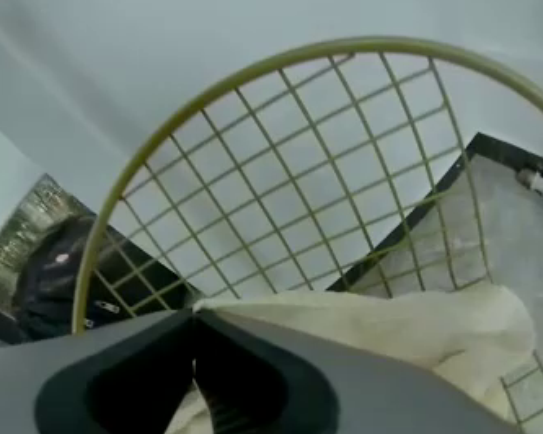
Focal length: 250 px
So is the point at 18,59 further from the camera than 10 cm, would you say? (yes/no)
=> yes
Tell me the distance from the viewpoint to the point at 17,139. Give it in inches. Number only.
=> 7.9
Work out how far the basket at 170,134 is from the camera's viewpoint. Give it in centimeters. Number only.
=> 20.7
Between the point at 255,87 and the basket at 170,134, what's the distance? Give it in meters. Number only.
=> 0.199
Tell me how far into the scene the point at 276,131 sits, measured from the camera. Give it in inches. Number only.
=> 15.6
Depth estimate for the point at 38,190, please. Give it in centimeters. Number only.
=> 40.4
